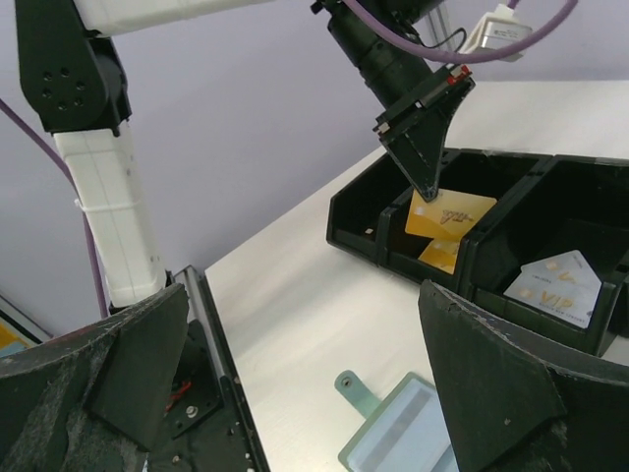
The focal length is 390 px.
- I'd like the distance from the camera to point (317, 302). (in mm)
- around 517 millimetres
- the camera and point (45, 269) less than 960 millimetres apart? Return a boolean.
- true
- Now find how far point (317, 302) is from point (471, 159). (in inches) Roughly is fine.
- around 10 inches
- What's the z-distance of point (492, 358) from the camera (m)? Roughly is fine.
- around 0.09 metres
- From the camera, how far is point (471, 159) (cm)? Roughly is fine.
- around 47 centimetres
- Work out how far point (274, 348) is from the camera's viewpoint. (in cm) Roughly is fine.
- around 49 centimetres
